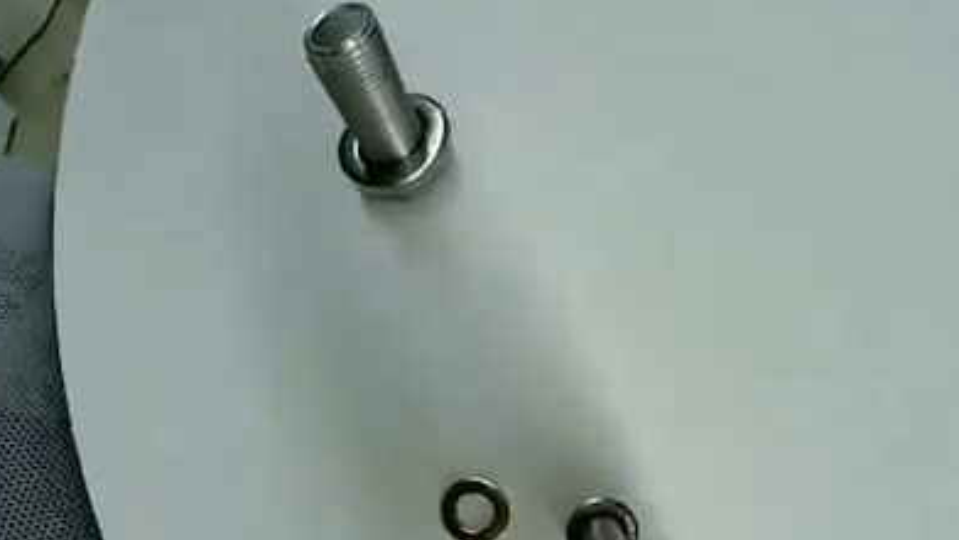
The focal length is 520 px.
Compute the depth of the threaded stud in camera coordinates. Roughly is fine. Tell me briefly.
I'd say 12 cm.
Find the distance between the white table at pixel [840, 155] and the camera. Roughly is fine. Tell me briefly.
Looks like 17 cm.
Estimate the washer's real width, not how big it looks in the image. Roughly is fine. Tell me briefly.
Around 2 cm across.
